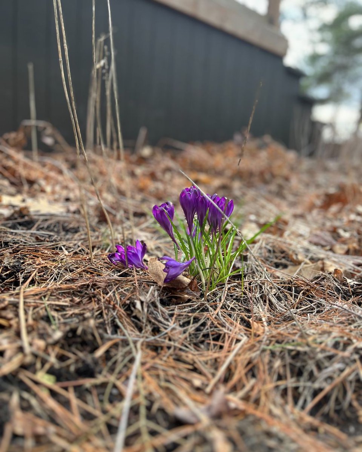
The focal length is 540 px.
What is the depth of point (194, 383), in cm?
44.4
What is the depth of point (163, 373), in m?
0.451
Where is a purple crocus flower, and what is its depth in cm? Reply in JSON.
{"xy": [189, 204], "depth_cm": 54.4}
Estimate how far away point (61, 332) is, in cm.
45.5
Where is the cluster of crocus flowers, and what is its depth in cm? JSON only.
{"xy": [191, 237], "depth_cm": 55.6}
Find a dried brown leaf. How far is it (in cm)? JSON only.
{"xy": [162, 275], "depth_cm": 53.3}
